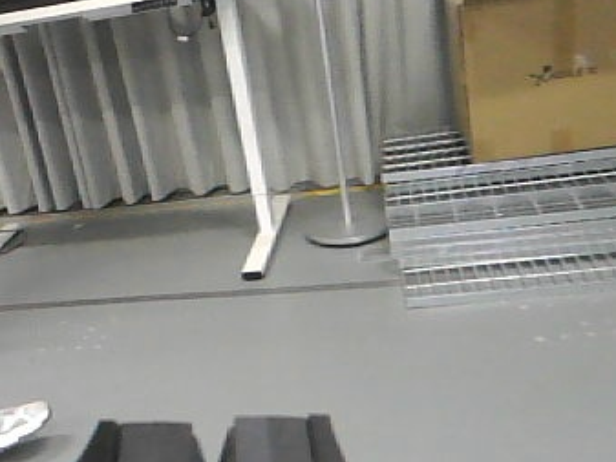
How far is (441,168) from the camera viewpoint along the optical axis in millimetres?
2588

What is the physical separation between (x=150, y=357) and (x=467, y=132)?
3.625ft

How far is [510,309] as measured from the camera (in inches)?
86.72

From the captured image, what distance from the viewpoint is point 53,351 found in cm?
229.0

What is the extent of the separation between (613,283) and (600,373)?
42.6 cm

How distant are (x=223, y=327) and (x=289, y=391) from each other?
0.389 metres

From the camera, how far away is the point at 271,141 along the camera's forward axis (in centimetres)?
314.9

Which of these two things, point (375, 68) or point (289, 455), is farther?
point (375, 68)

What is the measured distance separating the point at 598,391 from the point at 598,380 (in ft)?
0.135

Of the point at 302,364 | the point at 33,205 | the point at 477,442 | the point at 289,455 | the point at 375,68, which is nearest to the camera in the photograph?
the point at 289,455

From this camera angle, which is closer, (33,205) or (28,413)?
(28,413)

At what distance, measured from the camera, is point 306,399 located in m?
1.925

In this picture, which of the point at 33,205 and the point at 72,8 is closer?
the point at 72,8

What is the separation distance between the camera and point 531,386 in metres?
1.879

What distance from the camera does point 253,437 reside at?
0.110m

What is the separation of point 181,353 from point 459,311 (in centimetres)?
67.7

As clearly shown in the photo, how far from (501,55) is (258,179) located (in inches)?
30.46

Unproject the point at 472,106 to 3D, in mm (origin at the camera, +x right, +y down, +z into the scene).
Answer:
(434, -331, 2493)

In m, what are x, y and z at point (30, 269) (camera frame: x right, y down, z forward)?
(-0.902, 0.124, 2.868)

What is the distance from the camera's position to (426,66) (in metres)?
3.106

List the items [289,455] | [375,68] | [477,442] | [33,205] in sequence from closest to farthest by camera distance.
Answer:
[289,455] < [477,442] < [375,68] < [33,205]

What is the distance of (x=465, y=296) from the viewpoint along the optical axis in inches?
89.93

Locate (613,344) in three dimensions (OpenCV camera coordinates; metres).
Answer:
(0.639, 0.241, 2.001)
